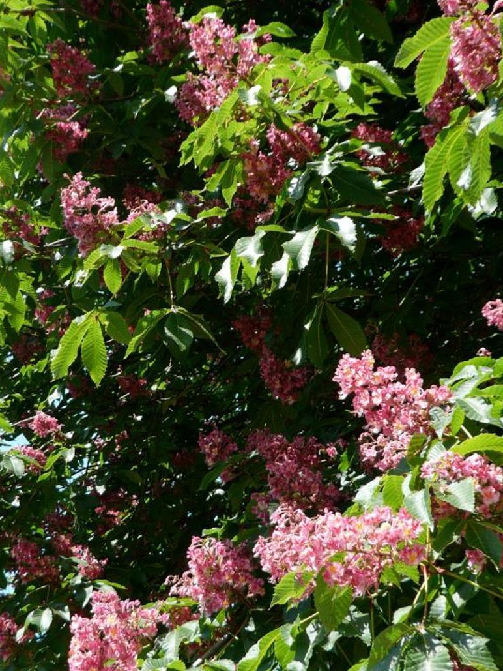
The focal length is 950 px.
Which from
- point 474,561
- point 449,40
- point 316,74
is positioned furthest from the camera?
point 316,74

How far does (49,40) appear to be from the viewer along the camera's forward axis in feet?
13.4

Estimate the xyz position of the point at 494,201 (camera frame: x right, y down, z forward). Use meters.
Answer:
(0.70, -0.38, 2.92)

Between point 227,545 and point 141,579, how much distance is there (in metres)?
1.25

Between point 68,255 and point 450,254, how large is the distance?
1538mm

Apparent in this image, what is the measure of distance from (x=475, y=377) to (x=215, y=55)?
1453 mm

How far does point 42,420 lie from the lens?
431 cm

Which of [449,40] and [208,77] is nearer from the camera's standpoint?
[449,40]

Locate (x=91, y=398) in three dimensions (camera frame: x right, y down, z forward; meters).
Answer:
(-0.84, 0.33, 4.95)

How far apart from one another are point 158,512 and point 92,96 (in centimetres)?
196

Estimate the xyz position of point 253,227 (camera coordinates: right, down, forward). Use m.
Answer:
(0.00, -0.39, 3.57)

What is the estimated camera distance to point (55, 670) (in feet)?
12.9

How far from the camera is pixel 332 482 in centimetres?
335

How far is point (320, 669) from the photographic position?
2.65 meters

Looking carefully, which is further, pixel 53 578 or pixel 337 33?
pixel 53 578

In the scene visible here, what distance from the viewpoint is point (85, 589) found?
12.8 ft

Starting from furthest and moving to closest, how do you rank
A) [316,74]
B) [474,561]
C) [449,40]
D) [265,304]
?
[265,304] > [316,74] > [449,40] > [474,561]

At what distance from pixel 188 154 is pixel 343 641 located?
1.91m

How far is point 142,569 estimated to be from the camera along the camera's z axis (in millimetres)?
4393

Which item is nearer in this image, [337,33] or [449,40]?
[449,40]

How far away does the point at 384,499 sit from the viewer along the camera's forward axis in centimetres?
214

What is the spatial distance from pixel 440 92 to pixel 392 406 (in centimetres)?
105

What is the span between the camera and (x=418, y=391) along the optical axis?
2.35 meters
